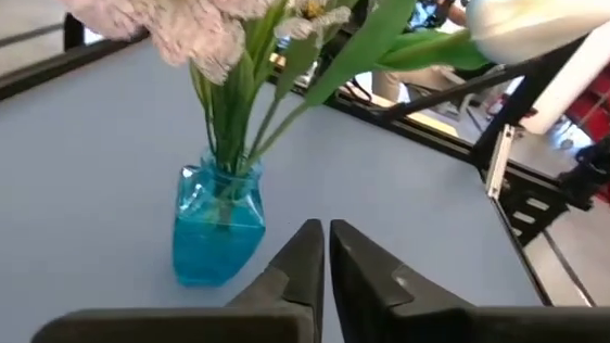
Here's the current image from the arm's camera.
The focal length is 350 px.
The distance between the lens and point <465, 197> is 64.1 centimetres.
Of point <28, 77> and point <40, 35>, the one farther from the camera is point <40, 35>.
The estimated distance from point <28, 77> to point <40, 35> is 240.6 centimetres.
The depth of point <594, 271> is 253.7 centimetres.
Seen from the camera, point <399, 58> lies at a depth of 16.8 centimetres.
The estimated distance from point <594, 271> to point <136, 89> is 317.8 centimetres.
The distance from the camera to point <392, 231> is 47.7 centimetres.
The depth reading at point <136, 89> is 52.7 centimetres.
